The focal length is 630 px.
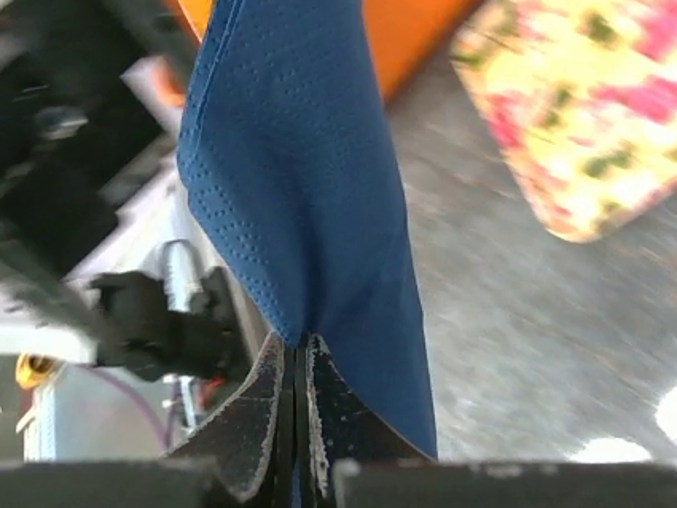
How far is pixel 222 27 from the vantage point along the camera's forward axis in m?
0.124

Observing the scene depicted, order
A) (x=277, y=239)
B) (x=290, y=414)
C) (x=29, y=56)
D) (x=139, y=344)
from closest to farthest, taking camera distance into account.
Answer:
(x=290, y=414) < (x=277, y=239) < (x=29, y=56) < (x=139, y=344)

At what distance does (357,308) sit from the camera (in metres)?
0.153

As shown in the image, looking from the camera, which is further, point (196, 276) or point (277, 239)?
point (196, 276)

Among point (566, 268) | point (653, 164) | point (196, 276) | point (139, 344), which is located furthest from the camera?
point (196, 276)

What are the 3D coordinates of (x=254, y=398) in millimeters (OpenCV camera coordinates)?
(-14, 24, 100)

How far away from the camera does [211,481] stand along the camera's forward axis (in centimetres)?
3.8

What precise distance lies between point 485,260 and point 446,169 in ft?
0.290

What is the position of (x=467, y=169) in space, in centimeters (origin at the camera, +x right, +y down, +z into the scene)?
(9.7, -6.4, 47.7)

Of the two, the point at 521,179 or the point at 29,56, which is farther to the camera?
the point at 521,179

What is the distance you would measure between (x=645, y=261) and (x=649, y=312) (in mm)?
30

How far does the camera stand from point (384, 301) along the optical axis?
0.515ft

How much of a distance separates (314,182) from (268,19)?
0.035 meters

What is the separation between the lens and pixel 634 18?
0.404m

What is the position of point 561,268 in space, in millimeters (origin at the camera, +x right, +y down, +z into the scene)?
(140, 9, 397)

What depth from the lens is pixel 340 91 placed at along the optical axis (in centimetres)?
13.6

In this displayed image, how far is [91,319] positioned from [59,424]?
2.576ft

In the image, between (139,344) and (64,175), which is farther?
(139,344)

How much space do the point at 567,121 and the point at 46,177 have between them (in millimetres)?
323

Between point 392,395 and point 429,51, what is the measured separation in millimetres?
434

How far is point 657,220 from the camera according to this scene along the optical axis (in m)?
0.362

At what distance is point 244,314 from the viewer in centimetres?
64.0

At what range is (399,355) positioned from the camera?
16.3cm
